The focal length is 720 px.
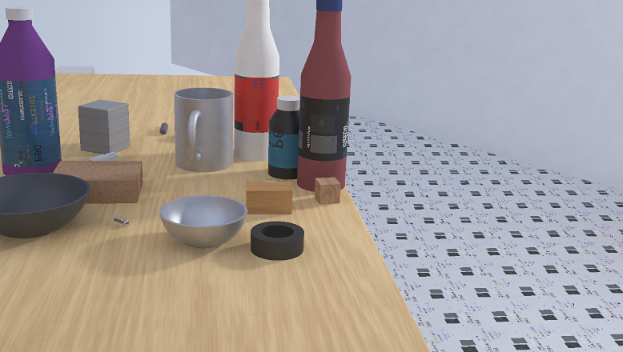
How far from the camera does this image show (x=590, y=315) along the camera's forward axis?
222.8cm

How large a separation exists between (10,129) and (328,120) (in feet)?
1.242

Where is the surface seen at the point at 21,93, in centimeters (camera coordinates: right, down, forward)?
(-33.9, -9.7, 84.3)

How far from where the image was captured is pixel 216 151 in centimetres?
92.3

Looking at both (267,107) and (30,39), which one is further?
(267,107)

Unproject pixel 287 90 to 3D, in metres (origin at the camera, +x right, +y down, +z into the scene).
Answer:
(-0.048, -0.169, 1.423)

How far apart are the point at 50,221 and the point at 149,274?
0.395 ft

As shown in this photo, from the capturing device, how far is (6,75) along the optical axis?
83.6 cm

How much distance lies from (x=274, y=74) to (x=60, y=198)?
32.6 centimetres

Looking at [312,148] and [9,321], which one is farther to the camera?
[312,148]

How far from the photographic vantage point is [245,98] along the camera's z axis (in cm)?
95.5

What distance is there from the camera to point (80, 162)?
856 millimetres

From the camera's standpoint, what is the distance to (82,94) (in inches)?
52.10

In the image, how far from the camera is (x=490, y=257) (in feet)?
8.566

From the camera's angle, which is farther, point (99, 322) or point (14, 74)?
point (14, 74)

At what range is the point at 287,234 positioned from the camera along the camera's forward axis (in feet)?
2.360

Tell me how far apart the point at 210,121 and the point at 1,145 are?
0.828 ft
